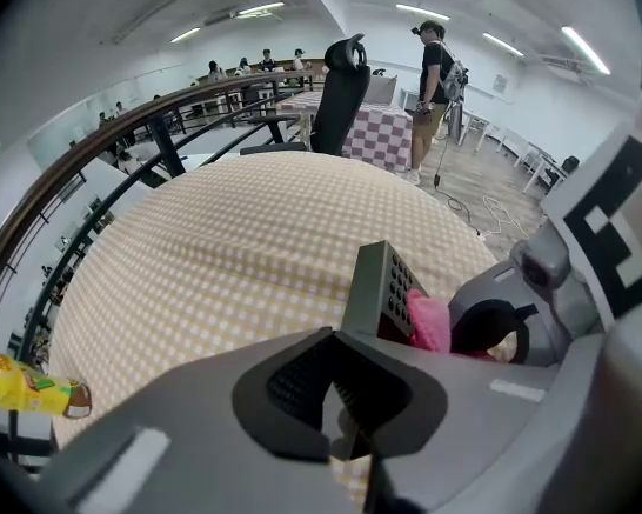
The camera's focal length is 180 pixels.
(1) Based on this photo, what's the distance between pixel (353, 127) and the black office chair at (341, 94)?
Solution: 50.1 cm.
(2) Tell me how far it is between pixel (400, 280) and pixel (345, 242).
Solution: 15.4 cm.
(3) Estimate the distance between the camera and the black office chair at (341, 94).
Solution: 60.7 cm.
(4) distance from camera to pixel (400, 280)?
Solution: 13.9 cm.
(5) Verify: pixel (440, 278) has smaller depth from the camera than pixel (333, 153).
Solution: Yes.
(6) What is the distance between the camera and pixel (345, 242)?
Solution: 28.4 cm.
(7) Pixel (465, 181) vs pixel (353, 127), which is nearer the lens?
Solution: Pixel (353, 127).
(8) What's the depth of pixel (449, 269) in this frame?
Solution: 27.2 cm.
